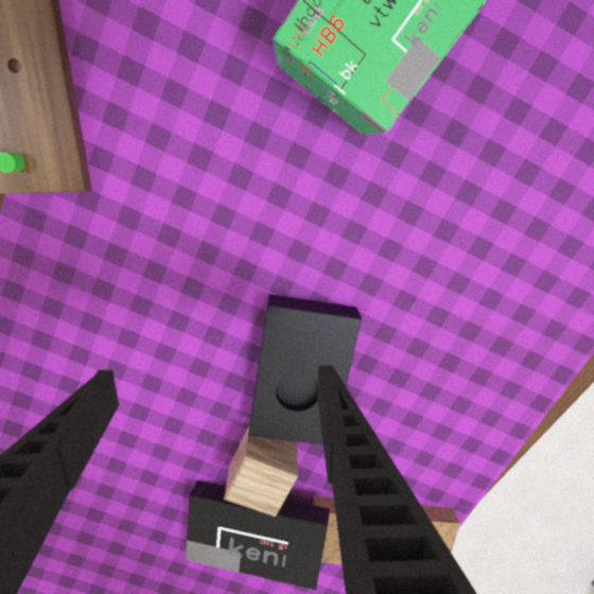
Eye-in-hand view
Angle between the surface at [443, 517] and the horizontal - 88 deg
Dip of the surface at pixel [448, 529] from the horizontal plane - 0 deg
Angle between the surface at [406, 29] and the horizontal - 0 deg
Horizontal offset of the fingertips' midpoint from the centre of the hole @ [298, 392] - 5.5 centimeters
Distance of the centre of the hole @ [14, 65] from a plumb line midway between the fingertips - 15.7 centimeters
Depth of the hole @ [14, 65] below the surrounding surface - 0.3 centimeters
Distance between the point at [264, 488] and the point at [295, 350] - 8.4 centimeters
